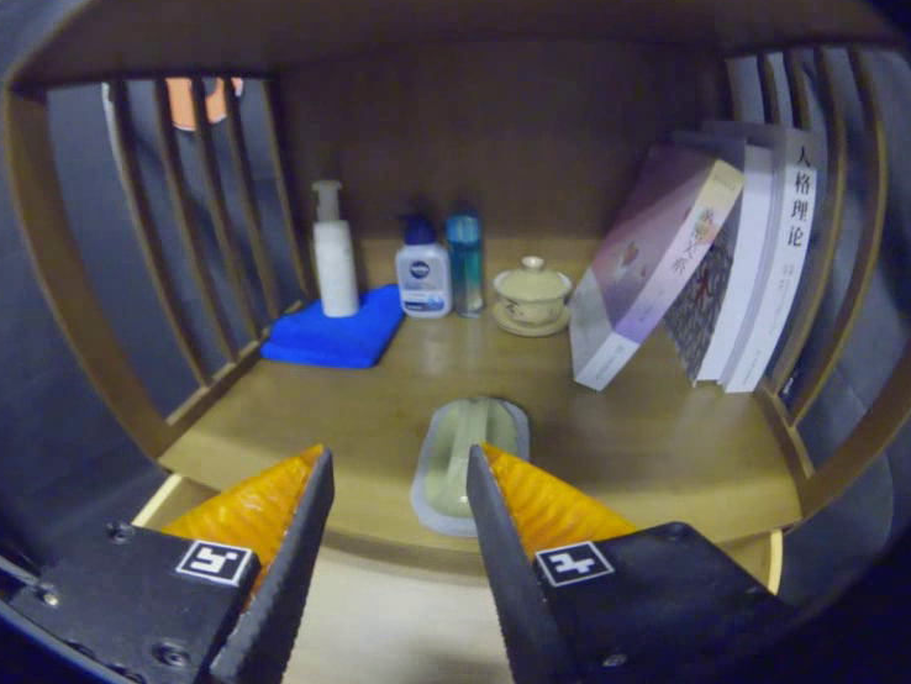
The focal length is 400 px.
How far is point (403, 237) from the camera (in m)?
0.480
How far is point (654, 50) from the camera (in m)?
0.277
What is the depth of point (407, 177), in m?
0.440
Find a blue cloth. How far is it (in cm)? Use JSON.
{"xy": [314, 340], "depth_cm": 41.2}
